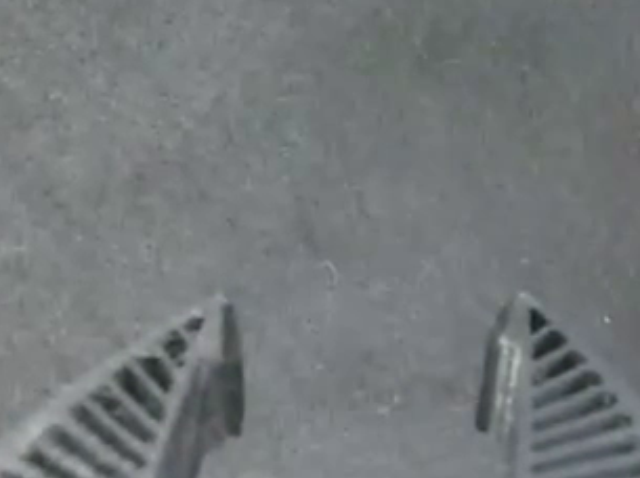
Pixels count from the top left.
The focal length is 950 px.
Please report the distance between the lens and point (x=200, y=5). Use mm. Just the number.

206

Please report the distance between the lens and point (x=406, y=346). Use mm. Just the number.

198

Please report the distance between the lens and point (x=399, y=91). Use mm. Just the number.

199

